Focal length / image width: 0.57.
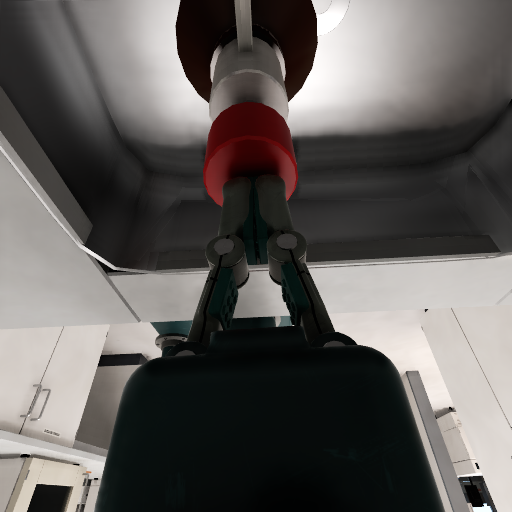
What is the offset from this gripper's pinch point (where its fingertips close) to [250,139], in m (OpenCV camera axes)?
(-0.002, -0.024, -0.008)

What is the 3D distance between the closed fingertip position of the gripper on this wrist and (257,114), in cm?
3.9

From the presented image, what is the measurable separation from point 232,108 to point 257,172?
31mm

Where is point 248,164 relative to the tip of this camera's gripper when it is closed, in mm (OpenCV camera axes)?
(-3, -17, 1)

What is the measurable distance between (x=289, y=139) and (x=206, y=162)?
0.122ft

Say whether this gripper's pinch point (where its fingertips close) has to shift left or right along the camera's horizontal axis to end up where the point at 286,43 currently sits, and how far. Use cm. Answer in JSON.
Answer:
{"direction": "right", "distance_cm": 2.1}

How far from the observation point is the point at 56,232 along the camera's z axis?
1.007 feet

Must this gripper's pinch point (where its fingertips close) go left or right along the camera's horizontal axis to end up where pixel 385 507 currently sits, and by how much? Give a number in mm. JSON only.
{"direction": "right", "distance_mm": 19}

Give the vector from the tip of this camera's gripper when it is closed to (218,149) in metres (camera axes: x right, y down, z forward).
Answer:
(-0.014, -0.022, -0.005)

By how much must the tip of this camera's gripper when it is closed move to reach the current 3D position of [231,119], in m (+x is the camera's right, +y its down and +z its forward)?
(-0.010, -0.036, 0.003)

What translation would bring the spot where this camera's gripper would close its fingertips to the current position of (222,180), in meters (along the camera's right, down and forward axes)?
(-0.014, -0.012, 0.006)

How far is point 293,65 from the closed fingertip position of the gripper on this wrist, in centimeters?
15.9

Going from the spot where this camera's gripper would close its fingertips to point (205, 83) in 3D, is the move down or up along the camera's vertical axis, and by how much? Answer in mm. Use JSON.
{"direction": "up", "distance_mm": 114}

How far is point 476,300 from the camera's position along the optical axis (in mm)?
438

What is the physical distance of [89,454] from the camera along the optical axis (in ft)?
5.807

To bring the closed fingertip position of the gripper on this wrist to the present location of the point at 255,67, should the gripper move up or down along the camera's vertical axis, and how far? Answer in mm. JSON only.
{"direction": "up", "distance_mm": 75}

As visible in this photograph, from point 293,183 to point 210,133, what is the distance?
0.043 meters

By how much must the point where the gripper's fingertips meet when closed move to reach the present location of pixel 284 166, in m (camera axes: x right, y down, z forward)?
(0.012, -0.017, 0.002)

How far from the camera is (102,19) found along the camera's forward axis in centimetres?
32.9

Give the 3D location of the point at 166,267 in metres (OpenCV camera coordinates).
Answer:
(-0.110, 0.014, 0.367)
